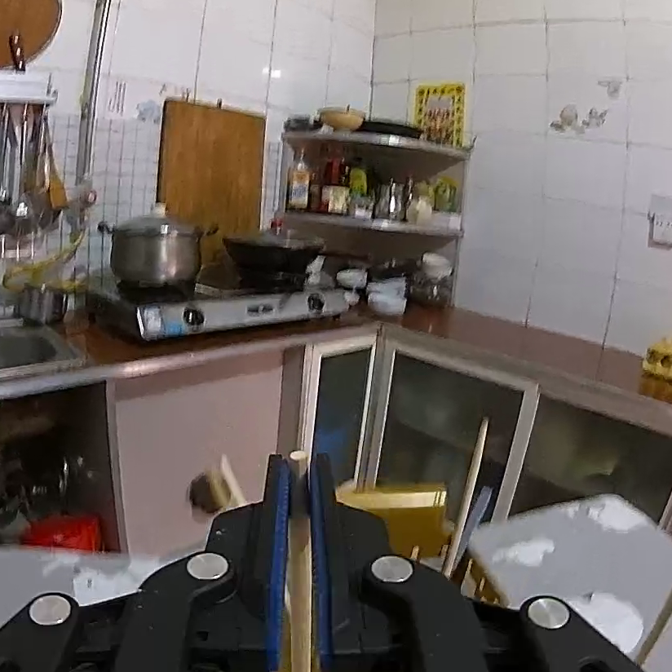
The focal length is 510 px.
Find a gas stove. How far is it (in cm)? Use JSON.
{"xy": [218, 300], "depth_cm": 124.1}
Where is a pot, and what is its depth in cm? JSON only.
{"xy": [155, 248], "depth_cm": 120.6}
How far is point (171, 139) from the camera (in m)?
1.526
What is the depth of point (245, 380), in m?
1.330
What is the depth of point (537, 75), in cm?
158.5
